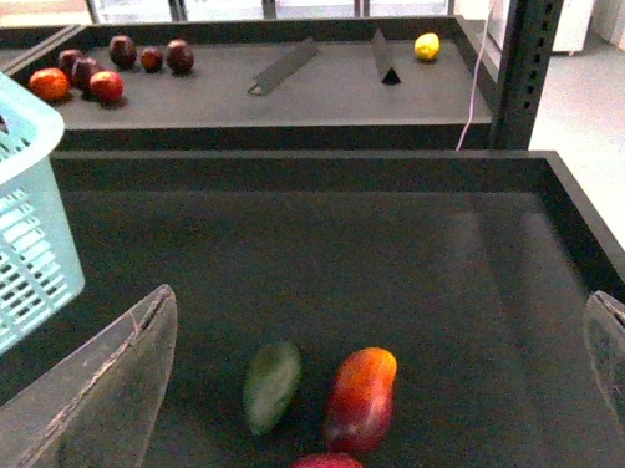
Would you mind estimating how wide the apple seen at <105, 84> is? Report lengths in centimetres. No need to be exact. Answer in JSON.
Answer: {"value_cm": 7}
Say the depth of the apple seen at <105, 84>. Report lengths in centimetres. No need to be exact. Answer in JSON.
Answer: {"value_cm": 118}
